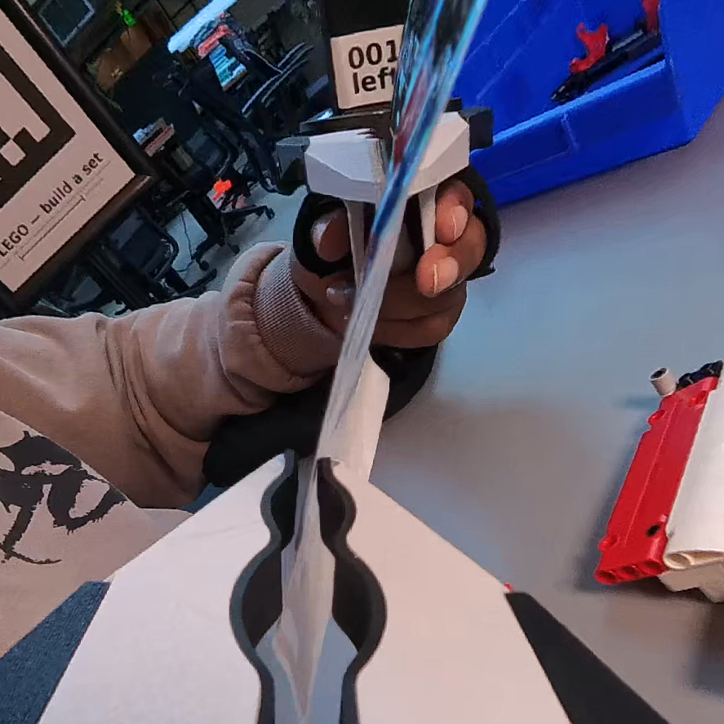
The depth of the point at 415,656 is 7.8cm.
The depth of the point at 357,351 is 14.7cm.
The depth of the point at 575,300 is 37.8cm.
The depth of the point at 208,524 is 10.4cm.
